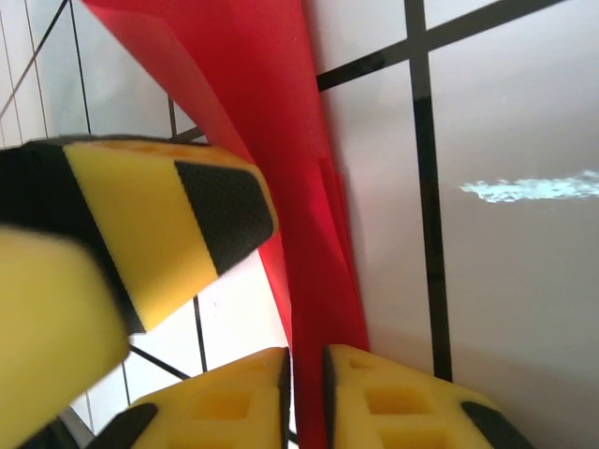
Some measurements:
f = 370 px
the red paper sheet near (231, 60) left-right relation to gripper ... Left.
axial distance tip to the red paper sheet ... 33 mm.
